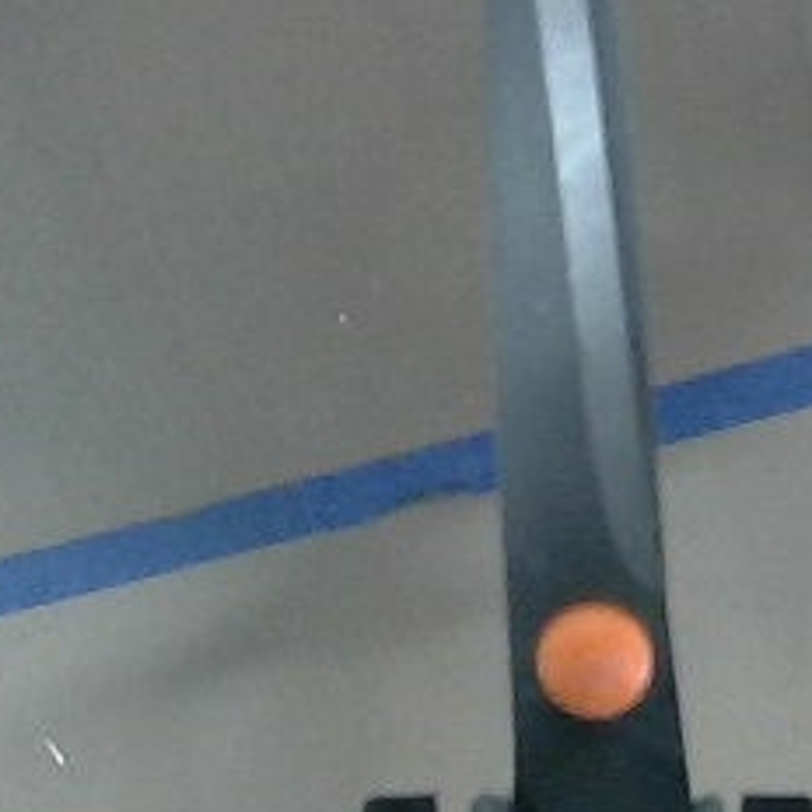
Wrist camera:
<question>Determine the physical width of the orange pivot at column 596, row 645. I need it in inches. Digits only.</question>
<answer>0.4</answer>
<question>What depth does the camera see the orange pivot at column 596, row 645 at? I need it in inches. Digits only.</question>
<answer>5.5</answer>
